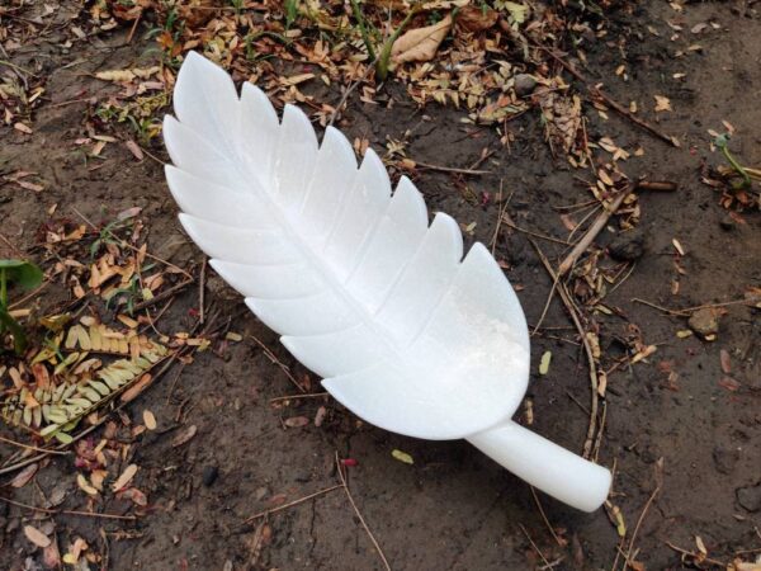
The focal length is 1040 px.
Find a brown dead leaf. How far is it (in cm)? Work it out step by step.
Pixel: (420, 42)
Edge pixels: (392, 59), (450, 24)
Size in the image = sqrt((450 - 392)^2 + (59 - 24)^2) = 68 px
Actual size ≈ 4.9 cm
Depth = focal length * actual size / size in the image = 1040 * 4.9 / 68 = 74.9 cm
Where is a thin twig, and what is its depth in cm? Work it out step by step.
Pixel: (585, 345)
Edge pixels: (534, 241), (587, 457)
Size in the image = sqrt((587 - 534)^2 + (457 - 241)^2) = 222 px
Actual size ≈ 12.6 cm
Depth = focal length * actual size / size in the image = 1040 * 12.6 / 222 = 59.0 cm
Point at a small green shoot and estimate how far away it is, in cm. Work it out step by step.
Pixel: (733, 161)
Edge pixels: (719, 135), (747, 188)
Size in the image = sqrt((747 - 719)^2 + (188 - 135)^2) = 60 px
Actual size ≈ 4.1 cm
Depth = focal length * actual size / size in the image = 1040 * 4.1 / 60 = 71.1 cm
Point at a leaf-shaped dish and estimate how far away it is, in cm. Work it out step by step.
Pixel: (358, 278)
Edge pixels: (175, 99), (594, 506)
Size in the image = sqrt((594 - 175)^2 + (506 - 99)^2) = 584 px
Actual size ≈ 33.0 cm
Depth = focal length * actual size / size in the image = 1040 * 33.0 / 584 = 58.8 cm
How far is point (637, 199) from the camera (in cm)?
69.5
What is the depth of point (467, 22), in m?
0.77
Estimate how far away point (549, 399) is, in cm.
60.3
